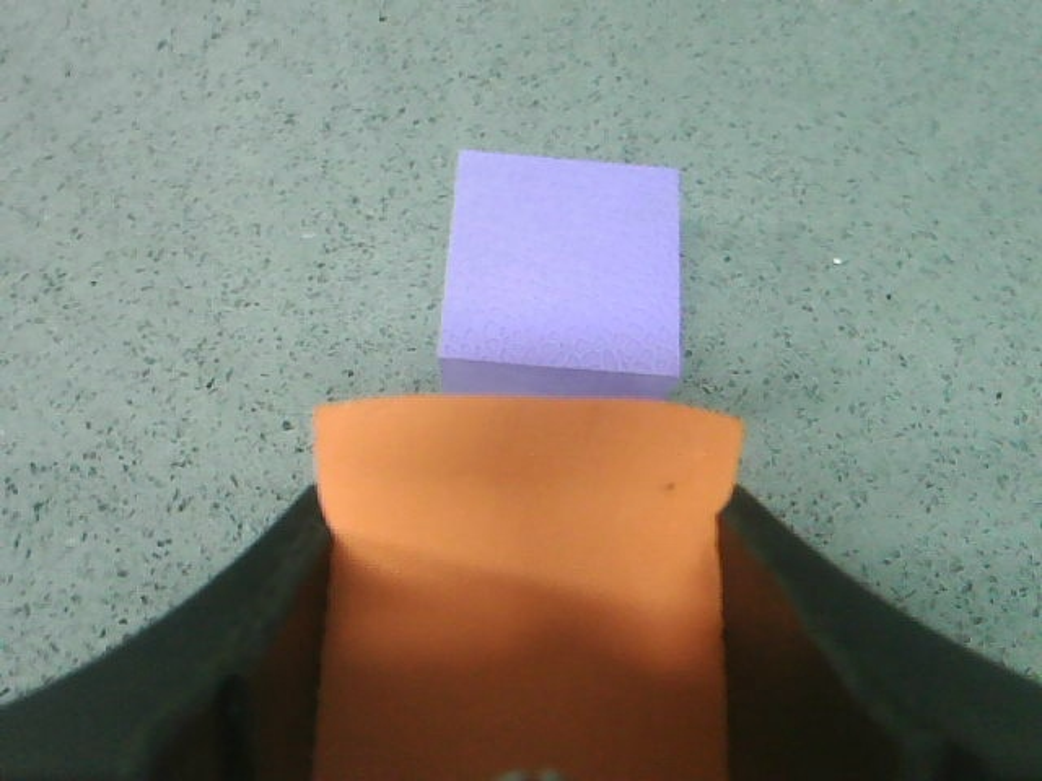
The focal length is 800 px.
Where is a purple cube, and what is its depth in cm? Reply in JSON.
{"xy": [562, 277], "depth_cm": 20.3}
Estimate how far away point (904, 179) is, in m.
0.29
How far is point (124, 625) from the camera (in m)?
0.22
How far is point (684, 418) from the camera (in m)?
0.11
